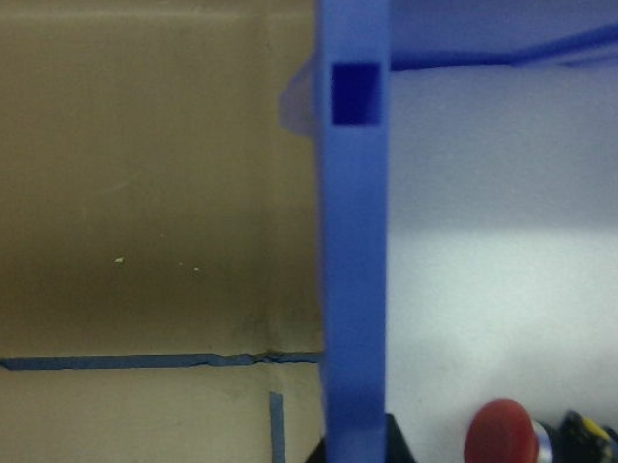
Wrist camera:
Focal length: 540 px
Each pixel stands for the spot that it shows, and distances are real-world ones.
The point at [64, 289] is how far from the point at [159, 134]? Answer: 12.6 cm
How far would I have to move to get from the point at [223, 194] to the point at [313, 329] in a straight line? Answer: 11.2 cm
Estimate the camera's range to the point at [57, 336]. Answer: 38.0 cm
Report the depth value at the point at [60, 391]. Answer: 38.9 cm
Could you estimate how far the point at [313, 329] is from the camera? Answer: 37.9 cm
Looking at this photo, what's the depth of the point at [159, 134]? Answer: 35.0 cm
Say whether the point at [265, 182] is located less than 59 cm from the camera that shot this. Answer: Yes
